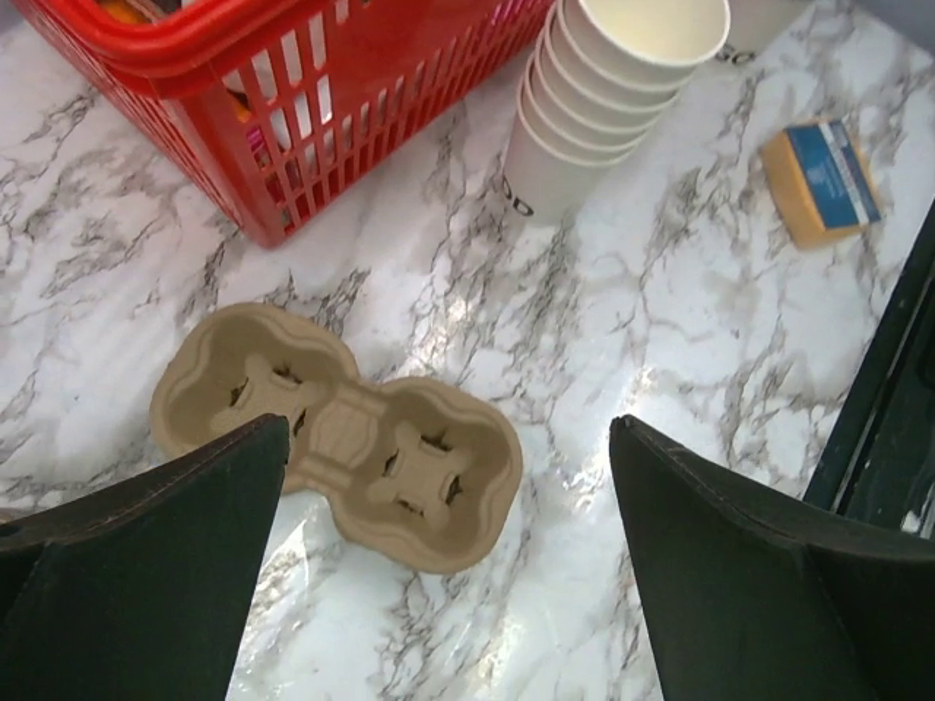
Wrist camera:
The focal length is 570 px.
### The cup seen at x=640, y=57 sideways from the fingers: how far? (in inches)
Right by 3.5 inches.

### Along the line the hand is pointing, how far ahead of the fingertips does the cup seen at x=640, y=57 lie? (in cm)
Approx. 20.8 centimeters.

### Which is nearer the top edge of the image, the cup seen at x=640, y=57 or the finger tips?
The cup seen at x=640, y=57.

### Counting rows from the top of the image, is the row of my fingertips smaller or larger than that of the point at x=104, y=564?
Smaller.

